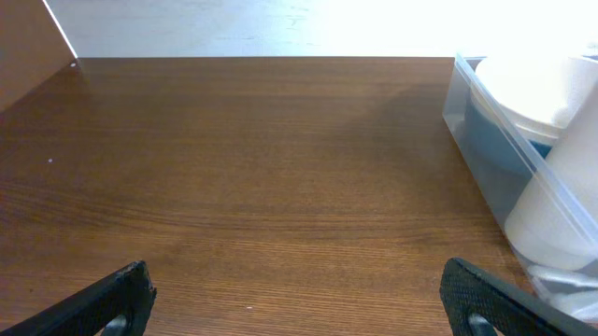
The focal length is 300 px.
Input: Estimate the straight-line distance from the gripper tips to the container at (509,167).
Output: about 27.1 cm
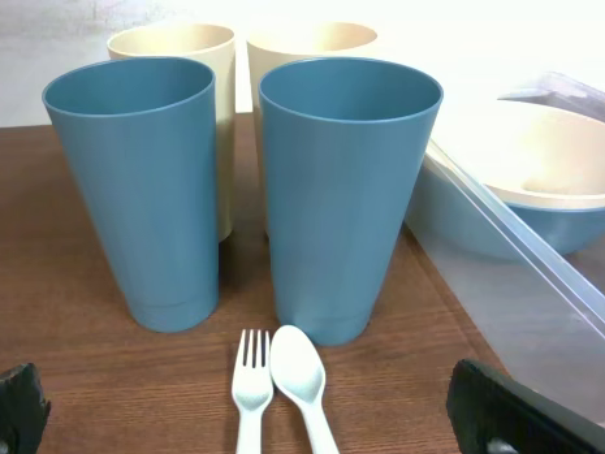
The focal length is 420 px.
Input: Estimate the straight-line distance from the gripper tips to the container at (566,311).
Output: about 19.2 cm
